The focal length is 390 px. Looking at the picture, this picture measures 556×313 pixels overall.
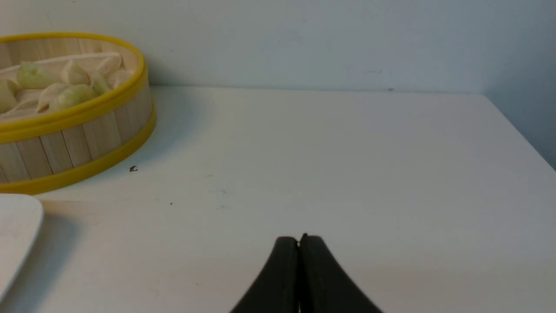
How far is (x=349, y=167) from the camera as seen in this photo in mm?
415

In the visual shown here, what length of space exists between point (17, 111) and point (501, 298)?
505mm

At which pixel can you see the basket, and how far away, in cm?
(74, 143), 36.6 cm

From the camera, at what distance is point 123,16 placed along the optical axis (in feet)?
1.709

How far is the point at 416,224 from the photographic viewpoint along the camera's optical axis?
342 mm

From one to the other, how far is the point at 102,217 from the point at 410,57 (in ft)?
1.434

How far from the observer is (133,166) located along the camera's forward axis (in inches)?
16.18

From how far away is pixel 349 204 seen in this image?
36.3 cm

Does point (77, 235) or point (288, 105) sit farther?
point (288, 105)

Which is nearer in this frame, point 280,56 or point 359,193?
point 359,193

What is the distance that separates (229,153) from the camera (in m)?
0.433

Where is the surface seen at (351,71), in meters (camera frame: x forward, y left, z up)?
(0.564, -0.093, 0.132)

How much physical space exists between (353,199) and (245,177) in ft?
0.361

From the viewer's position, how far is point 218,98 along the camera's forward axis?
1.811 ft

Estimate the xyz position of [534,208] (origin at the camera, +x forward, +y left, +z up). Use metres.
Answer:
(0.363, -0.227, -0.041)

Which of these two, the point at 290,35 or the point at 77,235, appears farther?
the point at 290,35

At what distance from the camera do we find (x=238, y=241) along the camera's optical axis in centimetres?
32.2

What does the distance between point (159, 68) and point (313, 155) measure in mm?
279
